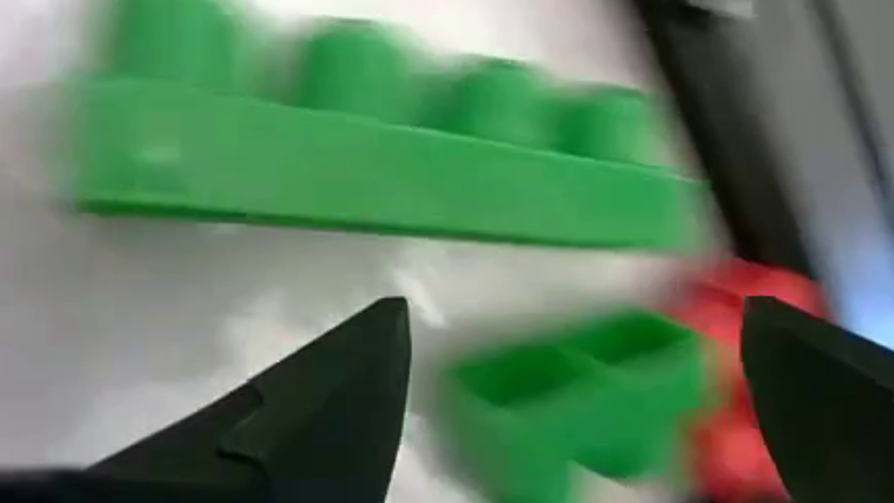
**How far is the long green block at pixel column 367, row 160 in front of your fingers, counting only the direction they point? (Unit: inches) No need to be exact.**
1 in.

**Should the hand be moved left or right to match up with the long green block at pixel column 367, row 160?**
Left.

